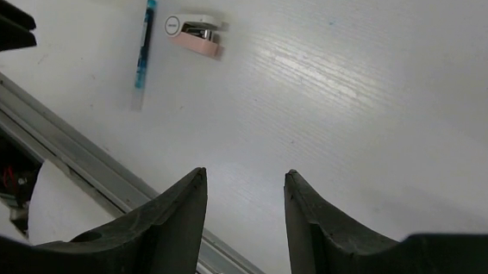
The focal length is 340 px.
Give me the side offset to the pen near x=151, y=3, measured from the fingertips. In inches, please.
It comes to 5.1 in left.

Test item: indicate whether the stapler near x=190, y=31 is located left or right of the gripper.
I'm going with left.

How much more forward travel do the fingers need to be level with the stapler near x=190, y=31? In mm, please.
246 mm ahead.

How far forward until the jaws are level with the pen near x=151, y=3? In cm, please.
Approx. 31.0 cm.

